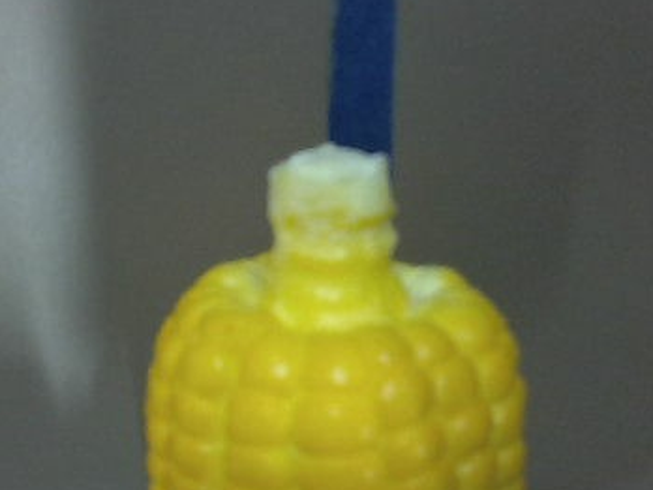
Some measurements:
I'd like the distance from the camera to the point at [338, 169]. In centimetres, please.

10.9 centimeters.

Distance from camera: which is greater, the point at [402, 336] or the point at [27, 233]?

Farther: the point at [27, 233]

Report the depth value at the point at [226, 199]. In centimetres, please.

Maybe 14.5 centimeters.

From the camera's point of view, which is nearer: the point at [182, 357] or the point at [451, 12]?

It's the point at [182, 357].

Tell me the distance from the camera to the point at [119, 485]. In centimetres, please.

It's about 15.9 centimeters away.

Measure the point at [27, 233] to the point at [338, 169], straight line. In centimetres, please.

Straight line: 6.2 centimeters.

